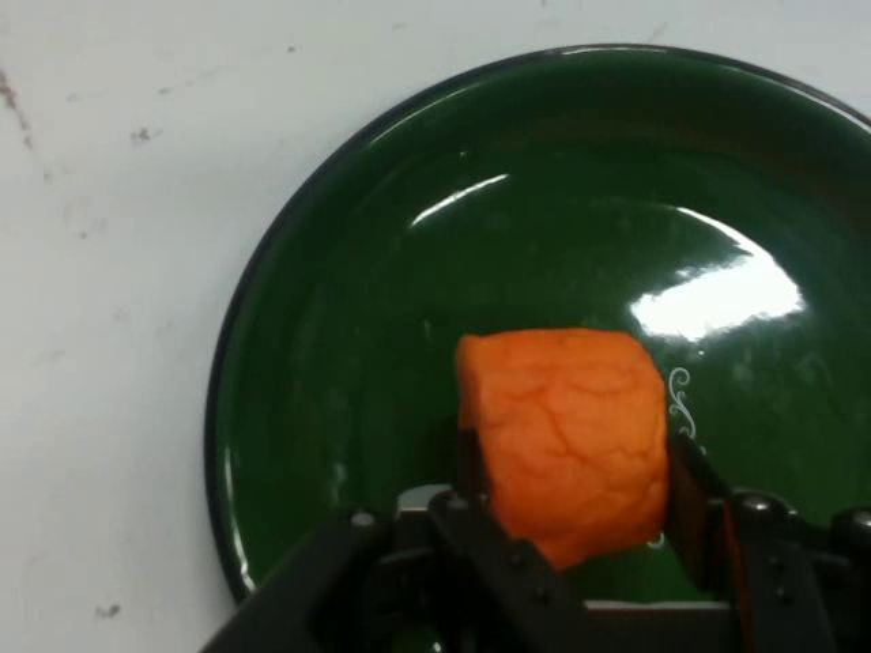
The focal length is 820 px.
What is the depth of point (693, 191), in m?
0.27
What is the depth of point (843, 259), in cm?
25.2
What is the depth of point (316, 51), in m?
0.30
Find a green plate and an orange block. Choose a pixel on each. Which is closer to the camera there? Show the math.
Green plate: at (354, 340), depth ≈ 25.9 cm
Orange block: at (565, 438), depth ≈ 17.8 cm
Comparison: 17.8 < 25.9
Closer to the camera: orange block
